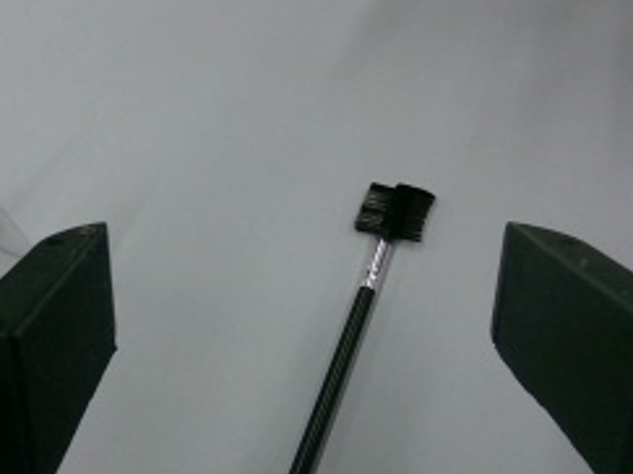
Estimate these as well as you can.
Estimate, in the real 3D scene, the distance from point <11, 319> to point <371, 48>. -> They're about 25.5 cm apart.
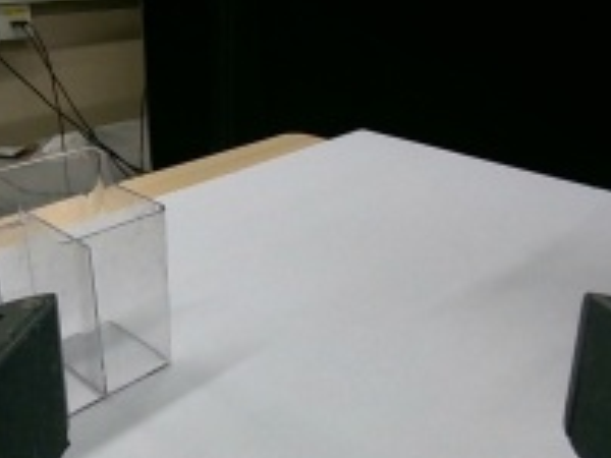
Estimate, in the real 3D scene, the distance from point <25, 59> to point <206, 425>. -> They're about 157.6 cm apart.
